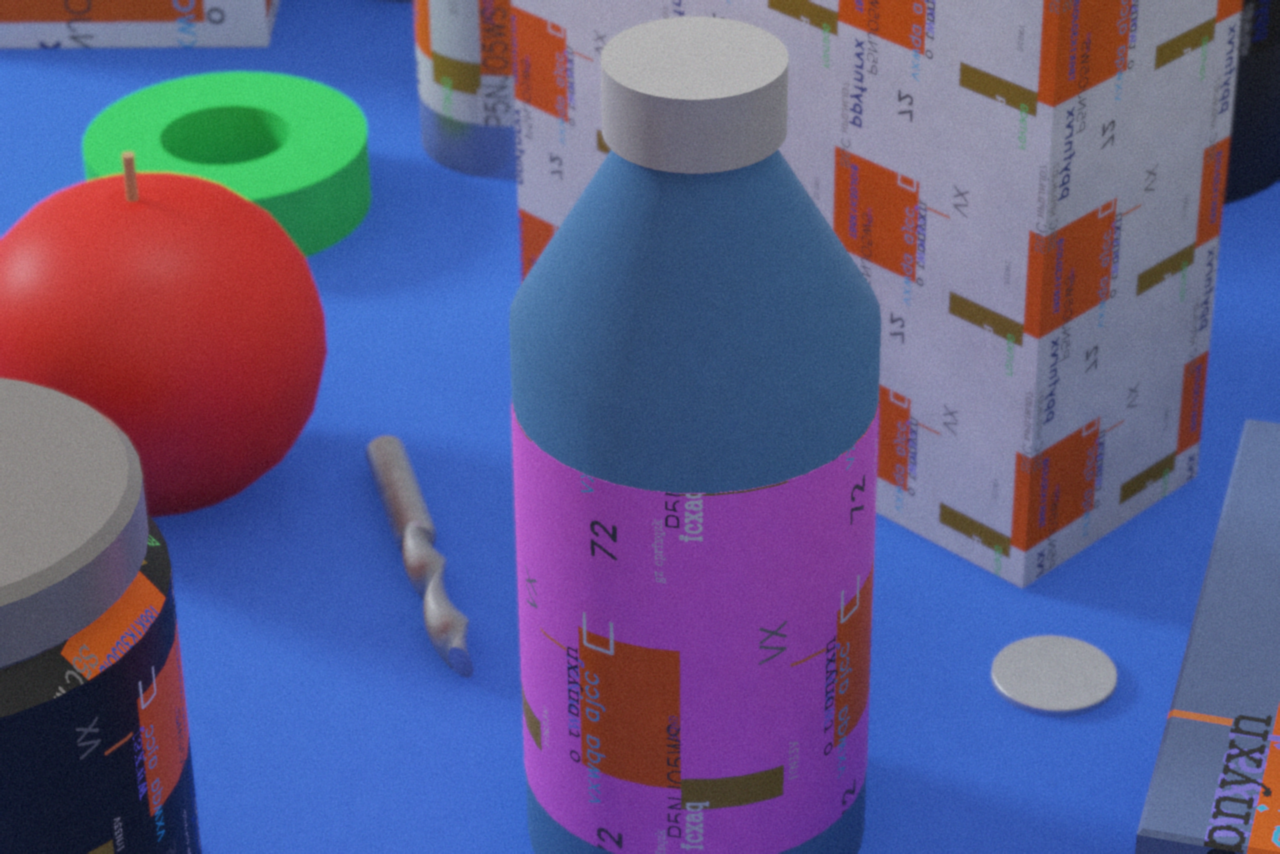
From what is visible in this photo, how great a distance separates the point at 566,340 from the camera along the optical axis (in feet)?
1.739

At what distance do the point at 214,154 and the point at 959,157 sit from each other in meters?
0.253

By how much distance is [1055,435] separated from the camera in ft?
2.140

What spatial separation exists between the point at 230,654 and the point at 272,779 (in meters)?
0.042

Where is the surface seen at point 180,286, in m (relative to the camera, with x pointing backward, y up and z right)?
(-0.653, 0.028, -0.092)

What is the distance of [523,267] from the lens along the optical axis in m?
0.746

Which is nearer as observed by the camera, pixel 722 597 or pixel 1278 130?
pixel 722 597

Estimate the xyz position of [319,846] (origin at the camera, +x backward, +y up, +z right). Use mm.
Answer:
(-601, -77, -59)

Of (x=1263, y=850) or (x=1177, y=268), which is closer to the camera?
(x=1263, y=850)

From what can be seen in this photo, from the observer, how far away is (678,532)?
534 mm

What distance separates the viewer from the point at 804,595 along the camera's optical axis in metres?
0.548

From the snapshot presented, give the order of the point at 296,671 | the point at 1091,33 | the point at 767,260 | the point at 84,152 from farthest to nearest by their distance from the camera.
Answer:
the point at 84,152 → the point at 296,671 → the point at 1091,33 → the point at 767,260

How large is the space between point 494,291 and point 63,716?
274 mm

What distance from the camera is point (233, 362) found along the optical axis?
0.656 metres

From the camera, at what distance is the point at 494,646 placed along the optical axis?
25.69 inches

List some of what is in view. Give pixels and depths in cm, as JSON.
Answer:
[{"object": "bottle", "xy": [695, 476], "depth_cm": 52.8}]

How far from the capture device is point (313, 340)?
676 mm
